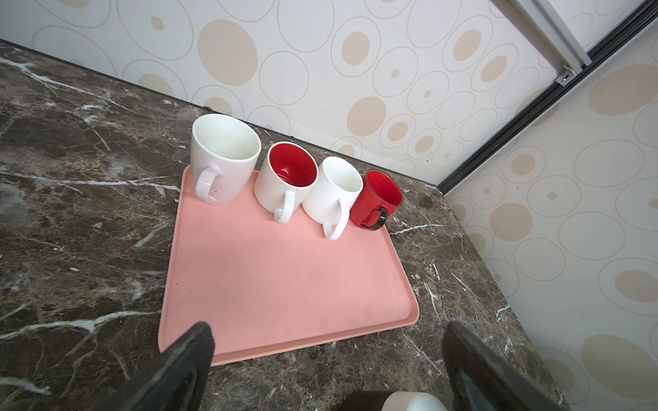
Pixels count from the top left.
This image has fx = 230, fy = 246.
Given a 2 inches finger opening, is the white-based mug at x=289, y=173 narrow enough? Write 1 for yes and 0 for no.
0
Is the red mug at x=364, y=217 to the right of the white mug at x=218, y=161 or to the left of it, in the image?
right
The red mug at x=364, y=217 needs to end up where the handle at x=282, y=213 is; how far left/right, up/down and forward/back should it go by the camera's axes? In inches, please. Use signs: + is right and down and forward.
[-5.4, -0.5, -4.5]
